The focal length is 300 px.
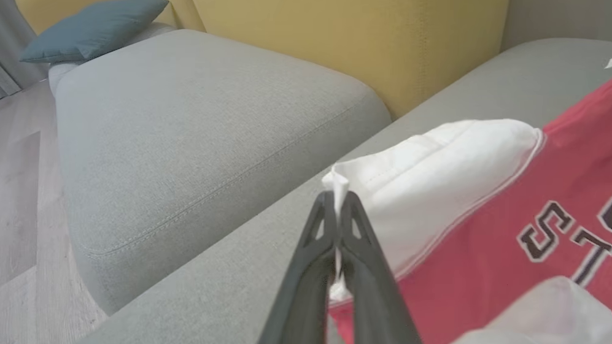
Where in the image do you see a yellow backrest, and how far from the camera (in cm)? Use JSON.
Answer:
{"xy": [342, 8], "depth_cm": 58.4}

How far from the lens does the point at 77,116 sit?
721 millimetres

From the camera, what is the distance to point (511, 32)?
2.069ft

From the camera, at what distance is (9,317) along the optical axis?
789 mm

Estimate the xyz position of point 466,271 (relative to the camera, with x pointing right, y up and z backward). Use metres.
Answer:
(0.109, -0.068, -0.193)

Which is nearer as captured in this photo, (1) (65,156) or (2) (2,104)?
(1) (65,156)

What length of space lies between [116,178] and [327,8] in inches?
19.71

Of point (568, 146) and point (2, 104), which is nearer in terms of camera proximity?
point (568, 146)

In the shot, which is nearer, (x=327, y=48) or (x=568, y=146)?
(x=568, y=146)

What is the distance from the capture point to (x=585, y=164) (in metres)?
0.225

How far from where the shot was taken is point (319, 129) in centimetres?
50.0

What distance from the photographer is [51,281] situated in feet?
2.804

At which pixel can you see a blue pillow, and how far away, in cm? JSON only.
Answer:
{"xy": [90, 29], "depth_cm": 123.0}

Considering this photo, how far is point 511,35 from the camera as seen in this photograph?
633 millimetres

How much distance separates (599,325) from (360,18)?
22.19 inches

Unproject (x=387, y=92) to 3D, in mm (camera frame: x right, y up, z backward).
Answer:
(168, 165, -607)

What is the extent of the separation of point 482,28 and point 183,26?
1.346 m

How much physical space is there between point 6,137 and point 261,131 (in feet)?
7.058

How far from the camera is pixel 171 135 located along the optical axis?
1.699 ft
